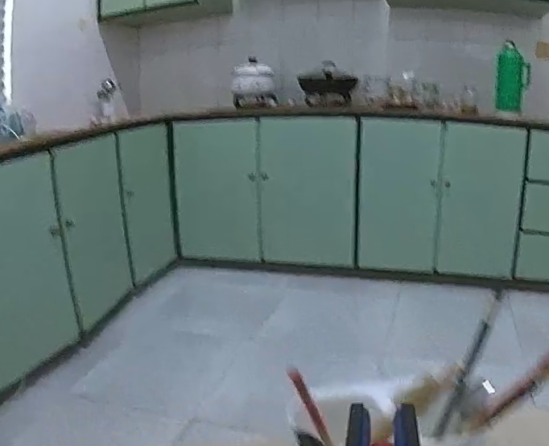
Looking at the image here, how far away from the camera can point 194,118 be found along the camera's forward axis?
2.440m

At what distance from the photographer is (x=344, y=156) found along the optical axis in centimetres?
223.7

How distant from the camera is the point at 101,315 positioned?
1.970 m

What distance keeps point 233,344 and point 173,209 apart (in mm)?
1027

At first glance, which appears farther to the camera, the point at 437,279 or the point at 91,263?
the point at 437,279

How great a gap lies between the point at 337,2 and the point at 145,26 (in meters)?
1.211

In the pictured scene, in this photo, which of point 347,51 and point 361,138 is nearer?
point 361,138

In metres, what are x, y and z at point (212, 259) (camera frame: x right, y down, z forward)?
(-0.328, 0.187, 2.619)

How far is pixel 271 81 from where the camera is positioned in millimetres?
2549

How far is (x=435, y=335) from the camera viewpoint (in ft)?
5.776

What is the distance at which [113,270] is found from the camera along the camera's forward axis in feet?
6.797

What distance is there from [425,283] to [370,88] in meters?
0.967

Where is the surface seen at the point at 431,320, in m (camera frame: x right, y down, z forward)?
(0.622, 0.387, 1.881)

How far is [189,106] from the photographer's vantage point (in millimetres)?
3025

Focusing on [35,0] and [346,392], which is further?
[35,0]

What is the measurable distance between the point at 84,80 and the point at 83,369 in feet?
5.407

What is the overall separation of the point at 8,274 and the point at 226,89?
1.818m

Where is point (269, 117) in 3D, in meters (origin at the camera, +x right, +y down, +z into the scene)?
(-0.036, -0.498, 2.309)

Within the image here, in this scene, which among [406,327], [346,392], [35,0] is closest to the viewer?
[346,392]

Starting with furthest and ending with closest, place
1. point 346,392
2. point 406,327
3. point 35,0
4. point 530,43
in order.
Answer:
point 530,43 > point 35,0 > point 406,327 > point 346,392

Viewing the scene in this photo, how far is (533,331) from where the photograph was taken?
172.1cm

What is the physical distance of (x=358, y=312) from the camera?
6.555 feet

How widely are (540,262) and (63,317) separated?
2059 mm
